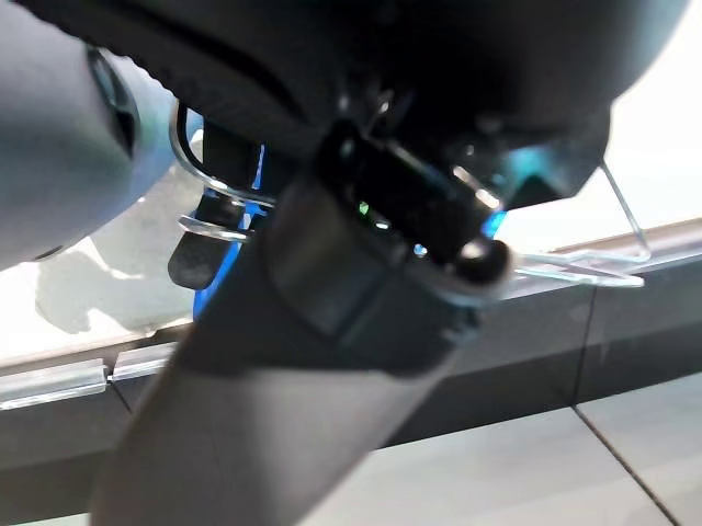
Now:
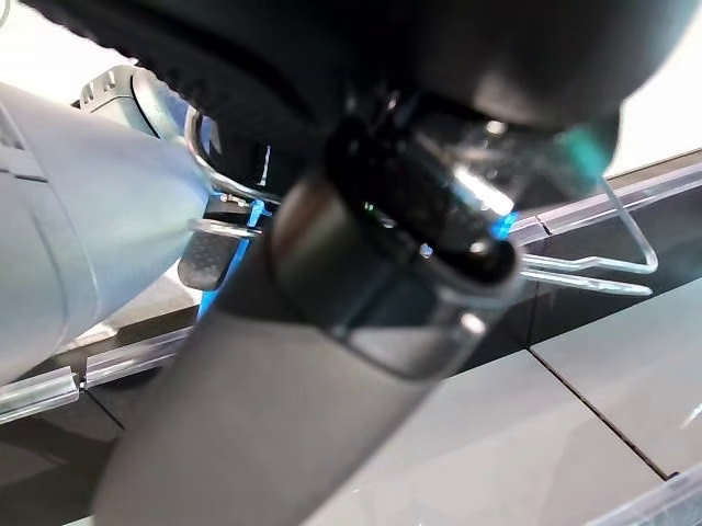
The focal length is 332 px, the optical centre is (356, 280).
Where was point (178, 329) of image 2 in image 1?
hidden
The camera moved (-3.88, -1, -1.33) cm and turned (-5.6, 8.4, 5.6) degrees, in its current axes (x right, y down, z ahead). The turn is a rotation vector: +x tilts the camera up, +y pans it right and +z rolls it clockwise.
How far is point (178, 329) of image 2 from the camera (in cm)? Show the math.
In image 1: hidden, so can't triangulate
Estimated depth ≈ 55.7 cm
